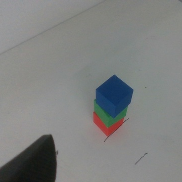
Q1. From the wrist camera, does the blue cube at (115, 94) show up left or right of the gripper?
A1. Left

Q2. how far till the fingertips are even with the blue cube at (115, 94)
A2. ~280 mm

